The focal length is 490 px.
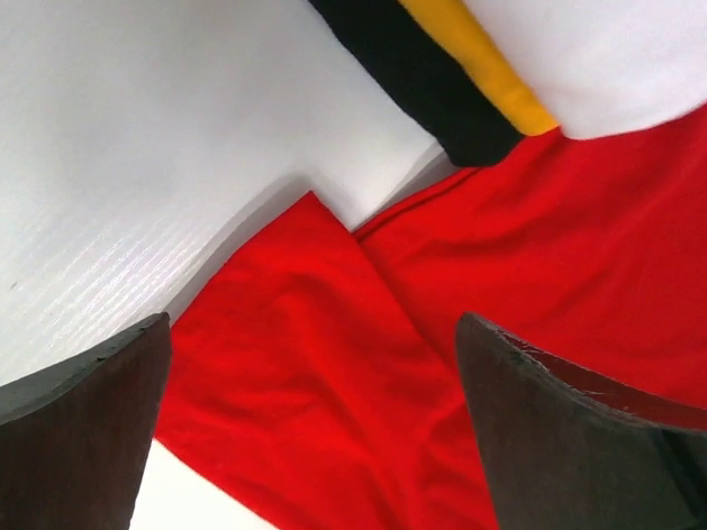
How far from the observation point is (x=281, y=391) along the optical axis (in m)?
0.22

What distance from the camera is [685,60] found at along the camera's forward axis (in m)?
0.13

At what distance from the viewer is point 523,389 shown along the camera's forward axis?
104 millimetres

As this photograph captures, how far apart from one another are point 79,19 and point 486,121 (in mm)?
150

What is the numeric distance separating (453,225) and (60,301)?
0.562ft

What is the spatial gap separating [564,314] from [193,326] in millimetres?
187

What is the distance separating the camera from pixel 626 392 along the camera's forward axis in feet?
0.30

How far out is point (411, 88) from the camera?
186 millimetres

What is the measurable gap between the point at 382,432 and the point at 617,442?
18.5 centimetres

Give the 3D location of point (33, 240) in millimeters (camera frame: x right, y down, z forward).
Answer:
(-123, -9, 175)

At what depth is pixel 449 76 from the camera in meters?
0.18

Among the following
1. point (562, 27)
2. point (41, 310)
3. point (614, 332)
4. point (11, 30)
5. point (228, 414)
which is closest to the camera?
point (562, 27)

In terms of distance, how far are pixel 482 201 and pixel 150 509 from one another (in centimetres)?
21.3

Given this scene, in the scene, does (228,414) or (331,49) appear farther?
(228,414)

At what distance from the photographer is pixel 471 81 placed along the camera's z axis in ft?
0.58

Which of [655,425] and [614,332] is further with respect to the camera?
[614,332]

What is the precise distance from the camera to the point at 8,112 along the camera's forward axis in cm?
16.2

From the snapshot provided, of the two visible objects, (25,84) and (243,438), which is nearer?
(25,84)

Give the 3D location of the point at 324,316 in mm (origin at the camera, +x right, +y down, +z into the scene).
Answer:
(-14, 23, 220)

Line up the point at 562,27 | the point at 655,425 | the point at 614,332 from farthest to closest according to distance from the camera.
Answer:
the point at 614,332 > the point at 562,27 > the point at 655,425

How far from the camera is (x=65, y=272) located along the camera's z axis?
182 mm

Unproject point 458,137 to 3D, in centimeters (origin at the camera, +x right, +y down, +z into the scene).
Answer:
(4.0, -4.9, 19.1)

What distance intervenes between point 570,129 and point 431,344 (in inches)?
4.82
